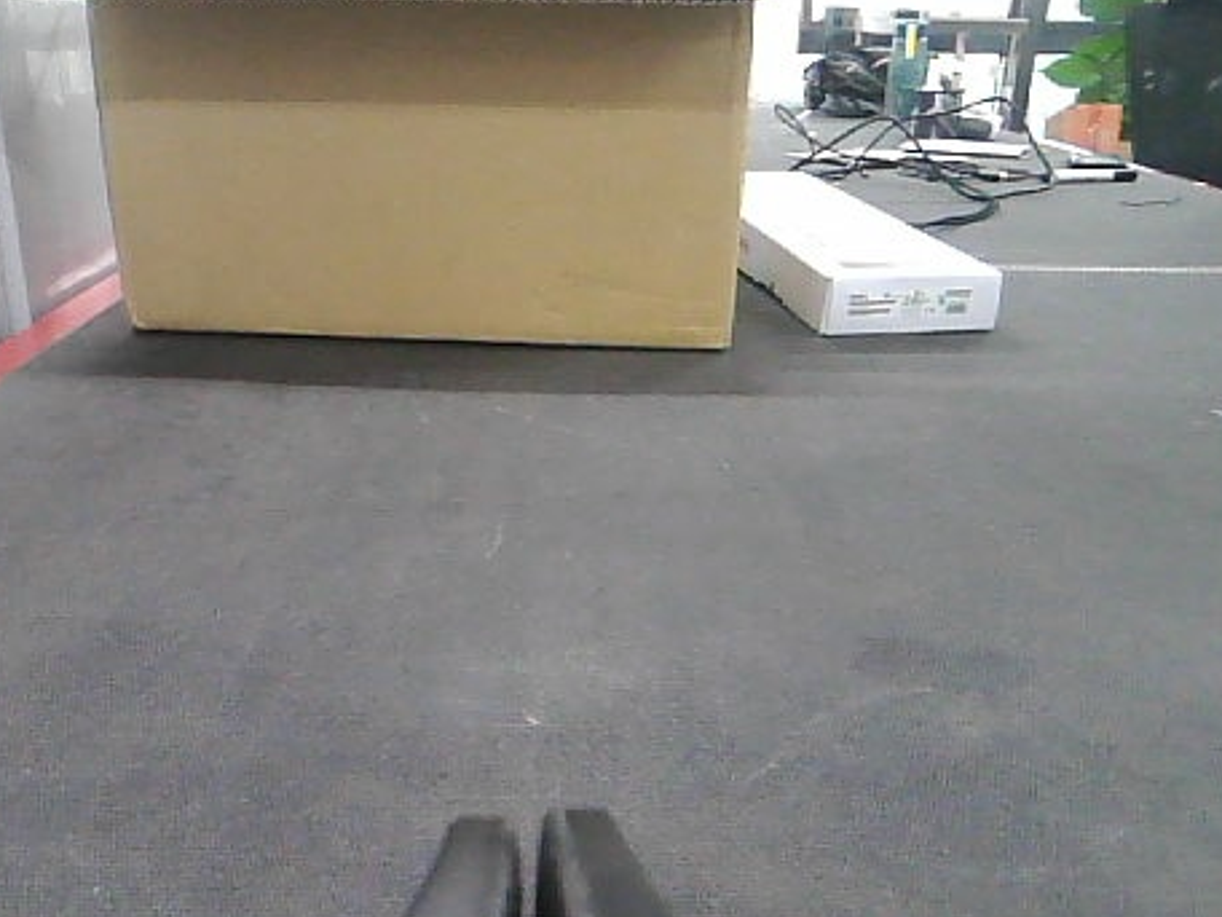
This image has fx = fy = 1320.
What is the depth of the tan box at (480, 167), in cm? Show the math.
Physical size ≈ 44.8 cm
Opposite edges: (108, 167), (740, 167)
Size in pixels = 740 - 108 = 632 px
Distance from the camera = focal length · physical size / size in pixels = 1320 · 44.8 / 632 = 93.6 cm
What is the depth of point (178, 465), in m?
0.739
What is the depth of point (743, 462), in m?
0.755
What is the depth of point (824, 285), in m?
1.024
